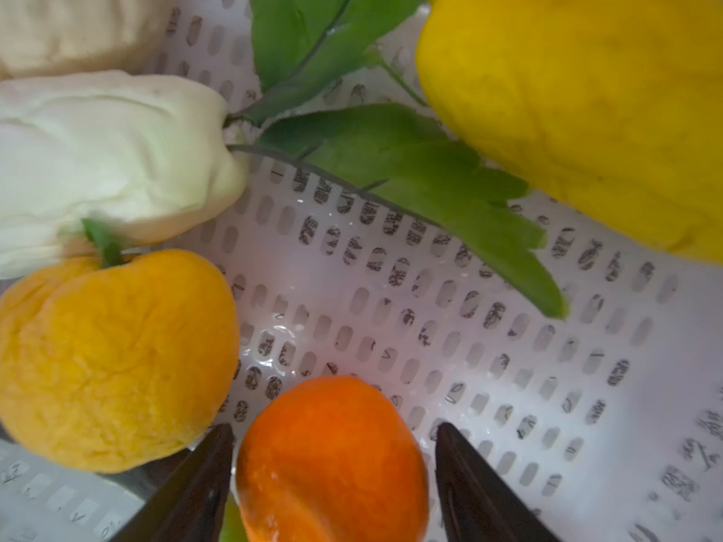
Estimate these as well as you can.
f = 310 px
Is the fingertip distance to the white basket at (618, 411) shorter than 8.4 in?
yep

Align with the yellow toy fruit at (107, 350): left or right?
left

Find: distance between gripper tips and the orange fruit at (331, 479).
1.3 cm

